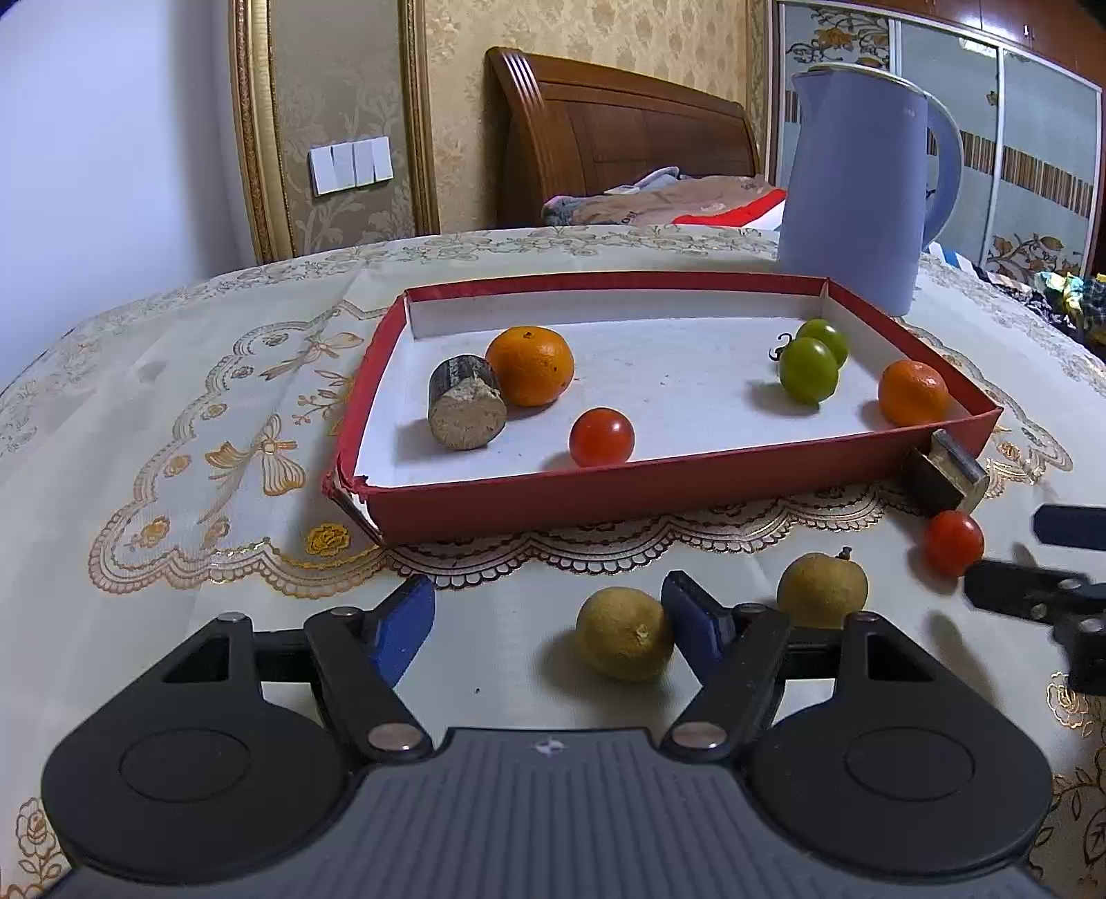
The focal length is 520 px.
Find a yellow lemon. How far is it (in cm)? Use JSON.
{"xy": [624, 642], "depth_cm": 13.2}
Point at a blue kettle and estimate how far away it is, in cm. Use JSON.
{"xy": [854, 194], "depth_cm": 35.0}
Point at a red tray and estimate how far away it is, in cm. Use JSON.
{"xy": [692, 485], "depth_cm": 18.1}
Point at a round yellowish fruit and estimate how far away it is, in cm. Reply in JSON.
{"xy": [821, 592], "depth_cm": 13.8}
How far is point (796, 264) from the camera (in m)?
0.42
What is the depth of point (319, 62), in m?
0.64
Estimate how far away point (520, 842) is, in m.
0.04
